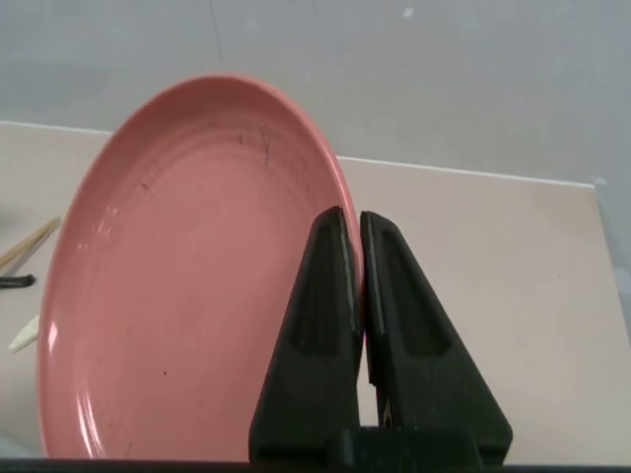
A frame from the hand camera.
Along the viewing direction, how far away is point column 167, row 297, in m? 0.187 m.
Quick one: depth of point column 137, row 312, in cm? 19.5 cm.
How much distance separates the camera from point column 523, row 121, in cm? 62.0 cm.
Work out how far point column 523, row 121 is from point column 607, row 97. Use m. 0.105 m.
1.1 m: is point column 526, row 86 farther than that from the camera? Nope.
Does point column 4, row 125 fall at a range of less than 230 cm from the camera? Yep.
